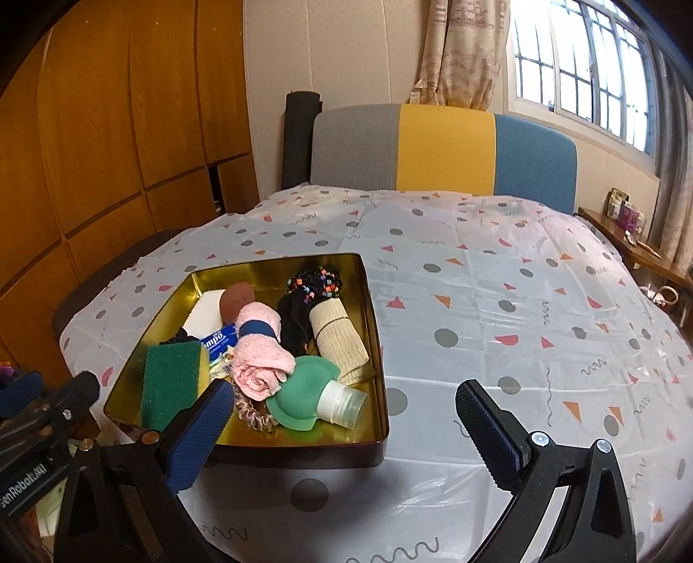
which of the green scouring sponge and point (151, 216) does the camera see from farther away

point (151, 216)

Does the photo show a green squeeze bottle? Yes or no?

Yes

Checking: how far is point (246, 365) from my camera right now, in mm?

197

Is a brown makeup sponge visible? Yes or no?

Yes

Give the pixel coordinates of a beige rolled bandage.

(338, 342)

